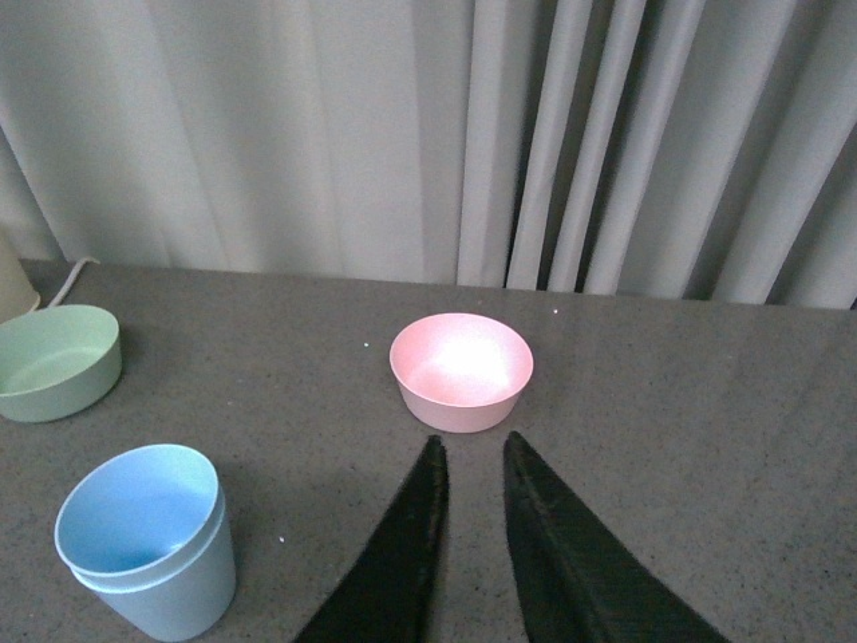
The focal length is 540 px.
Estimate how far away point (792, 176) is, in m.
0.512
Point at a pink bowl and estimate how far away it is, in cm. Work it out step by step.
Location: (462, 367)
Opposite edges: (394, 373), (530, 373)
Span in pixels = 530 - 394 = 136 px
Actual span: about 11.4 cm
Depth = focal length * actual span / span in pixels = 540 * 11.4 / 136 = 45.3 cm
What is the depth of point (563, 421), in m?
0.447
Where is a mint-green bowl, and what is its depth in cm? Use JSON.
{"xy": [60, 358], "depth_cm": 49.8}
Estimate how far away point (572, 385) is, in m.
0.483
